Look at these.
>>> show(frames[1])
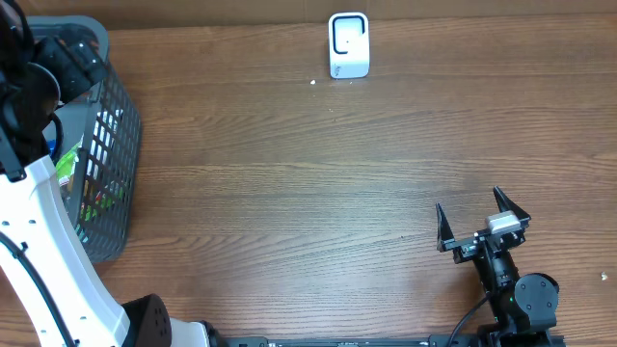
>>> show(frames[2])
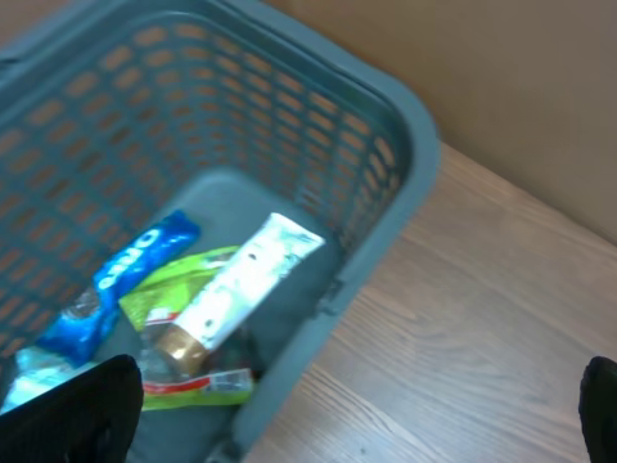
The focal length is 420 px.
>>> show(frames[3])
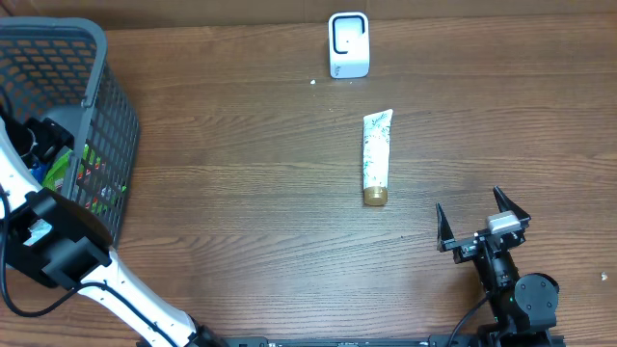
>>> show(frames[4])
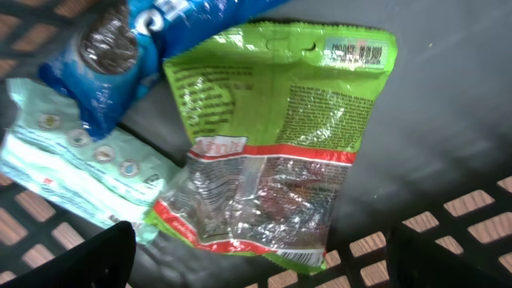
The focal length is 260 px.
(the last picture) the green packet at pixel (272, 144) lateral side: right
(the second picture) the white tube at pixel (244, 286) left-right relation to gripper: left
